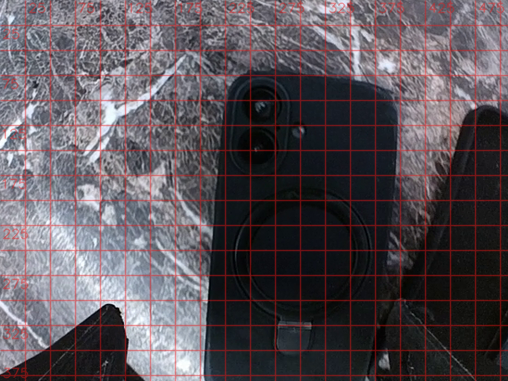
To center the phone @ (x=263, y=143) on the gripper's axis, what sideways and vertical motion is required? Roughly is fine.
Right: 2 millimetres, up: 40 millimetres
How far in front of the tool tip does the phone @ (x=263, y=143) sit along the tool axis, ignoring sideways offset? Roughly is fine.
58 millimetres
